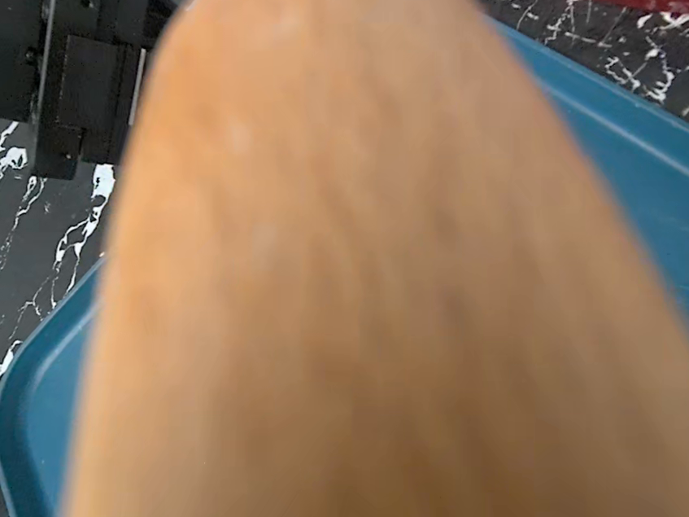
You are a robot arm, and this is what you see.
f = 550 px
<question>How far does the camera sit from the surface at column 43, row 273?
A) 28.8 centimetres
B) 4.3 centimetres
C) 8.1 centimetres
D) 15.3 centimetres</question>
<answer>A</answer>
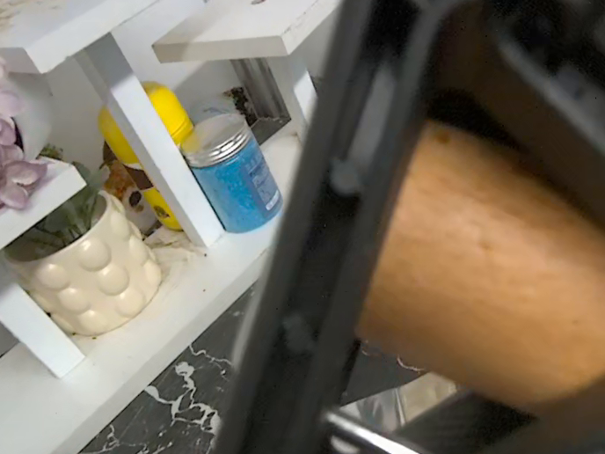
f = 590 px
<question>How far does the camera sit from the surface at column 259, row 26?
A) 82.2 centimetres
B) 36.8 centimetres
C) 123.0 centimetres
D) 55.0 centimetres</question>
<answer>D</answer>
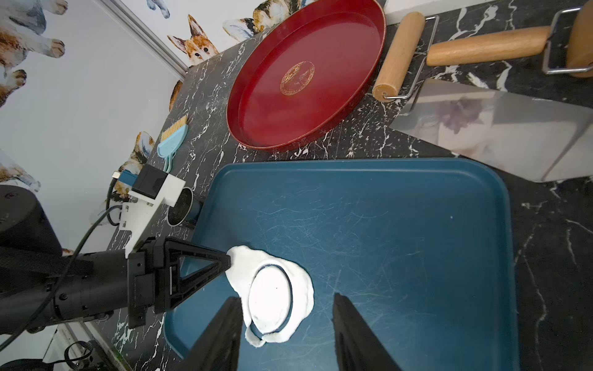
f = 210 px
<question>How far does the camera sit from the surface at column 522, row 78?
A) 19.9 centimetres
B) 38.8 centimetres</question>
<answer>A</answer>
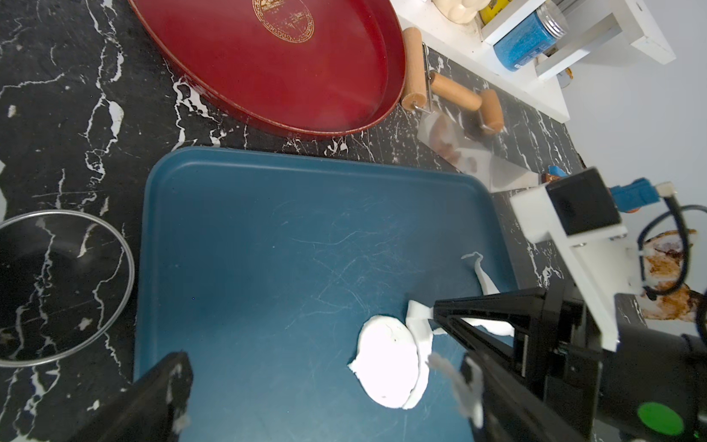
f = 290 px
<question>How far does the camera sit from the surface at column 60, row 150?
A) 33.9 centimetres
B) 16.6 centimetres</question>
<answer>B</answer>
